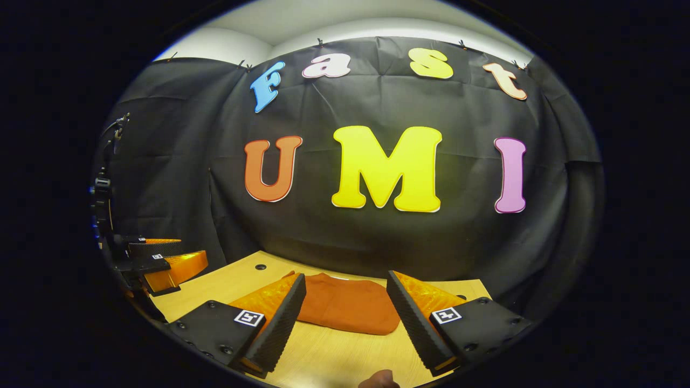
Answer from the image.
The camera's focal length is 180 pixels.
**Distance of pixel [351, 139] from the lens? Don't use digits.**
Twenty-two inches

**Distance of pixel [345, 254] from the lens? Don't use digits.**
Twenty-five inches

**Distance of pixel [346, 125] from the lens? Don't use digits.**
Twenty-two inches

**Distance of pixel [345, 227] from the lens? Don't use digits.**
Twenty-four inches

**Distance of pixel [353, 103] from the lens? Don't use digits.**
Twenty-two inches

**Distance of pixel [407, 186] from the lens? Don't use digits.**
Twenty inches

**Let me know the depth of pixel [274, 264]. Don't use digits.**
Twenty-eight inches

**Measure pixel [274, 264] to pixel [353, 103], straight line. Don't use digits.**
Thirty-three inches

